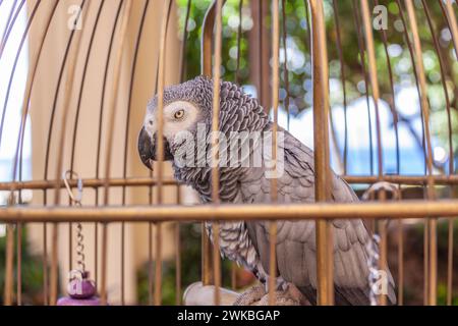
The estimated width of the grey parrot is 12 centimeters.
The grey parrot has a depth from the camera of 70 centimeters.
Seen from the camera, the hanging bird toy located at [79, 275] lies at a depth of 71 centimeters.
